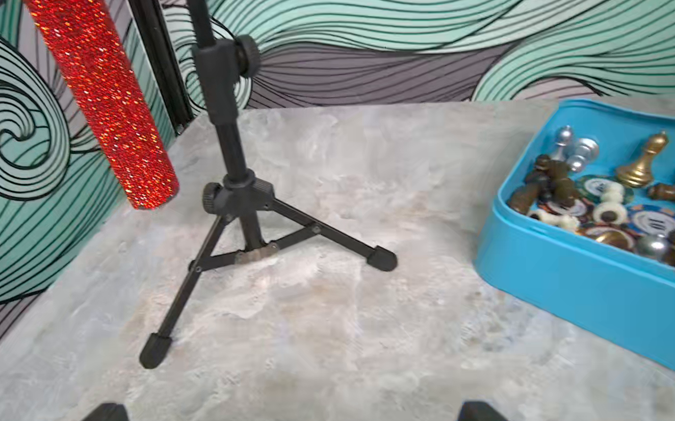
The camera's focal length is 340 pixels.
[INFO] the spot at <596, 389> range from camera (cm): 20.7
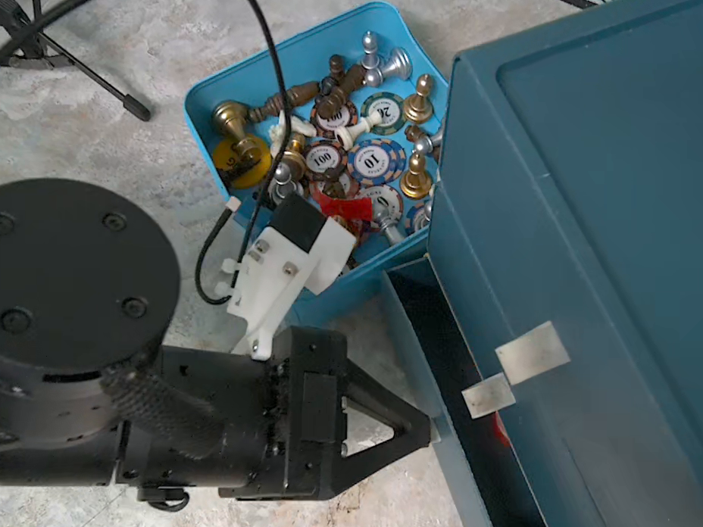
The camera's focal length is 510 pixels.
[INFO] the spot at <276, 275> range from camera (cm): 24.7
